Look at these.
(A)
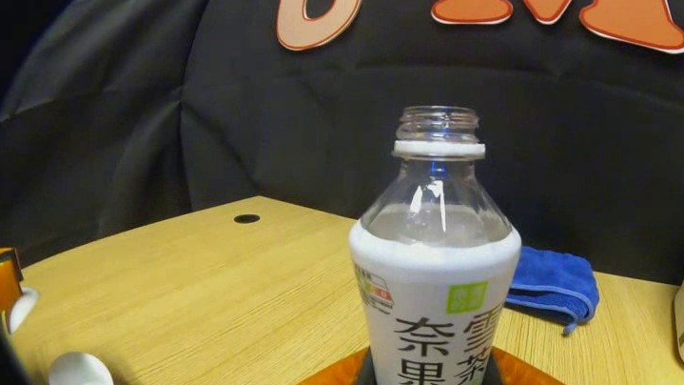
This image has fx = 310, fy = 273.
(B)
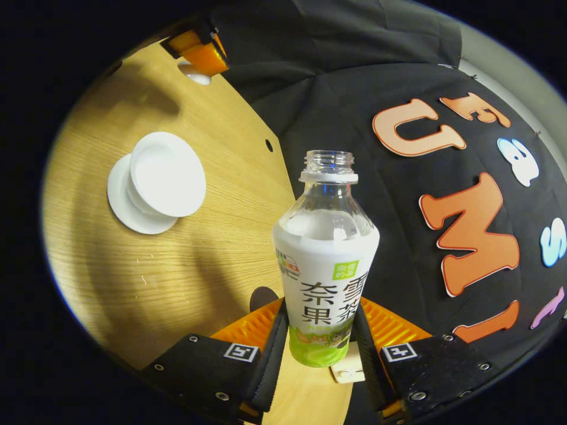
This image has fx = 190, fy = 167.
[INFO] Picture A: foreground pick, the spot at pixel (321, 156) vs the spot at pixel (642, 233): The spot at pixel (642, 233).
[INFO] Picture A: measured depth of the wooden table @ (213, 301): 0.262 m.
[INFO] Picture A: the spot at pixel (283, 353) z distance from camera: 0.190 m.
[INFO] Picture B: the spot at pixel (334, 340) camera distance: 0.090 m.
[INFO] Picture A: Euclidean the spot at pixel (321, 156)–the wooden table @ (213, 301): 0.326 m.
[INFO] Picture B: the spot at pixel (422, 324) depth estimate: 0.275 m.
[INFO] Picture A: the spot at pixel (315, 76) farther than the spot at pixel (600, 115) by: 0.257 m.
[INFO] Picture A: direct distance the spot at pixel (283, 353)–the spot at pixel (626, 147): 0.390 m.
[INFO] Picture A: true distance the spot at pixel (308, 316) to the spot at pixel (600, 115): 0.366 m.
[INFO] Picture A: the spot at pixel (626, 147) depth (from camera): 0.212 m.
